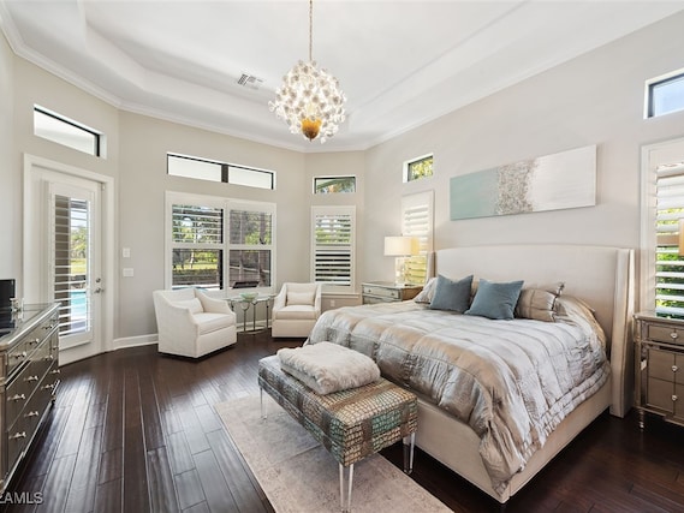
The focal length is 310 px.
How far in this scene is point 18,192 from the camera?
3.32 m

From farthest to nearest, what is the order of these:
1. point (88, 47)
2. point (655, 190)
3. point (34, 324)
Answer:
point (88, 47)
point (655, 190)
point (34, 324)

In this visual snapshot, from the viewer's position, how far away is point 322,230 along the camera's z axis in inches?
243

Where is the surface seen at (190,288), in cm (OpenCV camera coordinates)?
(-232, 50, 484)

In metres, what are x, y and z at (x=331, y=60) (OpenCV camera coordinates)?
(-0.13, -2.48, 3.97)

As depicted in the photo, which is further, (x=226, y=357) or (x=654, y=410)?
(x=226, y=357)

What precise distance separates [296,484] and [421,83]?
4557 mm

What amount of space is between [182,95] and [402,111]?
126 inches

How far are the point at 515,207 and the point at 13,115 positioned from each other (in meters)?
5.50

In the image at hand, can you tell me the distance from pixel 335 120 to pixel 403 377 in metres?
2.29

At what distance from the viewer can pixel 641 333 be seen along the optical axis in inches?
97.2

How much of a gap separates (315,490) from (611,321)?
9.51 feet

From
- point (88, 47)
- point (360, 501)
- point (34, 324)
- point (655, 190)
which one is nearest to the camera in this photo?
point (360, 501)

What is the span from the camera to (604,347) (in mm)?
2703

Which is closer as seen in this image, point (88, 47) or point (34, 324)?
point (34, 324)

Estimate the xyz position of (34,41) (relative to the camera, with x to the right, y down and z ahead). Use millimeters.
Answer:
(-3137, -2196, 3229)

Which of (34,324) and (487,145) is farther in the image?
(487,145)

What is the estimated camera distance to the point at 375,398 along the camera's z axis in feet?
6.22

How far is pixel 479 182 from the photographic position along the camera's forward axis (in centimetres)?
406

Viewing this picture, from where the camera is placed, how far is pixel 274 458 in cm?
211

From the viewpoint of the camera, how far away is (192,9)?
3.13 metres

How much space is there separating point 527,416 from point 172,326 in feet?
13.2

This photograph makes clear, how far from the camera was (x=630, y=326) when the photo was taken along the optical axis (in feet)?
8.99
